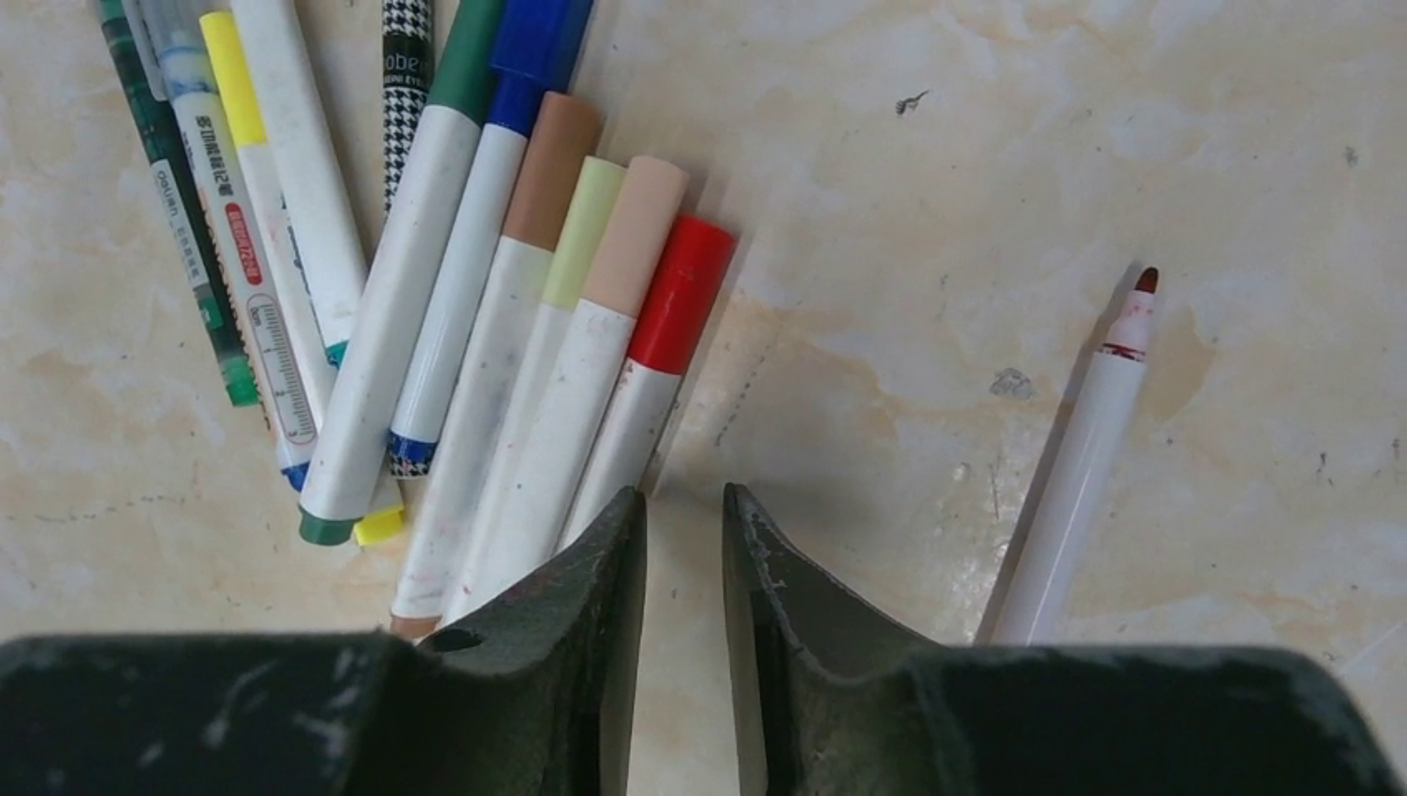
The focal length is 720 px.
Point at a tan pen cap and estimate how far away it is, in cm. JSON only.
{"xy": [564, 140], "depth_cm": 14.5}
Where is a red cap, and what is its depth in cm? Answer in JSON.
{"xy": [696, 256], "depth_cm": 14.0}
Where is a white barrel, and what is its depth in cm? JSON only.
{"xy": [1072, 498], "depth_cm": 13.5}
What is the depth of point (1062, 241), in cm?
13.5
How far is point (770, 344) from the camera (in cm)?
14.8
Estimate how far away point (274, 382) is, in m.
0.16
